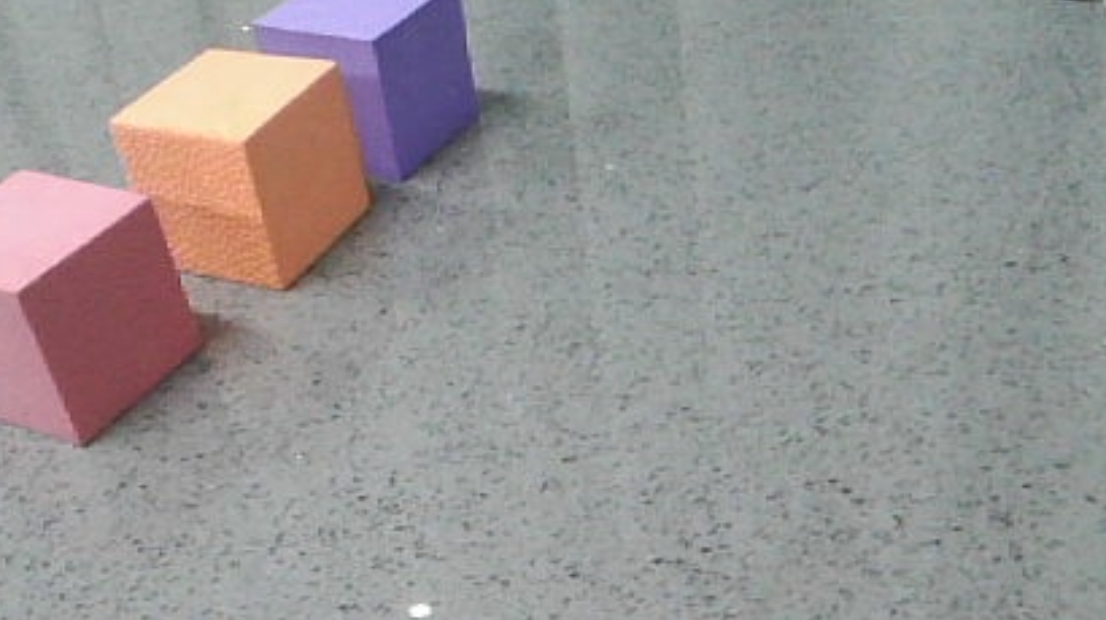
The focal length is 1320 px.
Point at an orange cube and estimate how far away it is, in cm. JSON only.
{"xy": [241, 144], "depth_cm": 44.8}
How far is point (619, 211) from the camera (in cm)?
49.8
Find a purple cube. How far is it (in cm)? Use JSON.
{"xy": [392, 28], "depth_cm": 50.5}
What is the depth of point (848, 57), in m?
0.57
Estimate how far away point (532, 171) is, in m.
0.53
